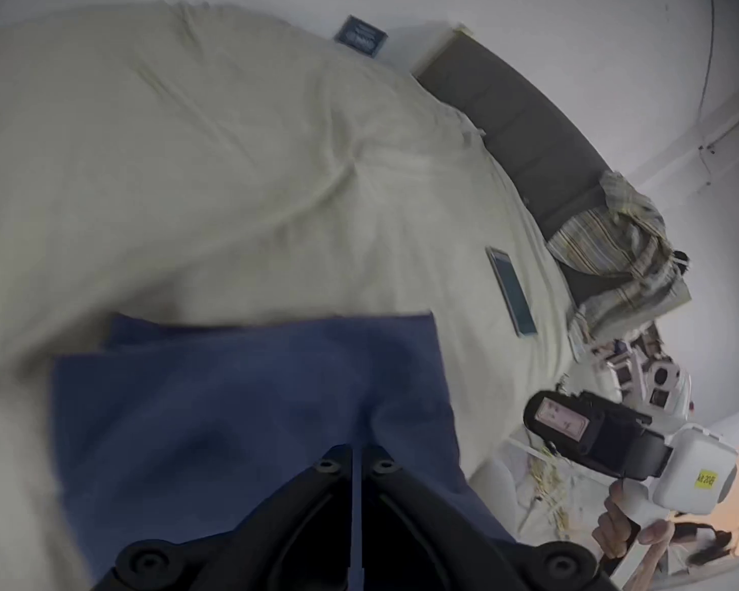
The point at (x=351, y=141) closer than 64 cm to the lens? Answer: Yes
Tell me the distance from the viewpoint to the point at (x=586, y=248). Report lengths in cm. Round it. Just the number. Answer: 58
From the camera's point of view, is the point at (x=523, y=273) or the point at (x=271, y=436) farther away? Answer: point at (x=523, y=273)
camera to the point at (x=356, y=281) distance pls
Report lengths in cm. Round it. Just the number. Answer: 26
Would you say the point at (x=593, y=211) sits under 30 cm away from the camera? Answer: No
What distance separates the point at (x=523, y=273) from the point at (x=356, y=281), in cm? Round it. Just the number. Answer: 42
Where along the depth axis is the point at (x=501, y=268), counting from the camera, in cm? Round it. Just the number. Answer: 47
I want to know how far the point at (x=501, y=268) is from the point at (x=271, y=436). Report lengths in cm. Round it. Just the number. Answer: 45
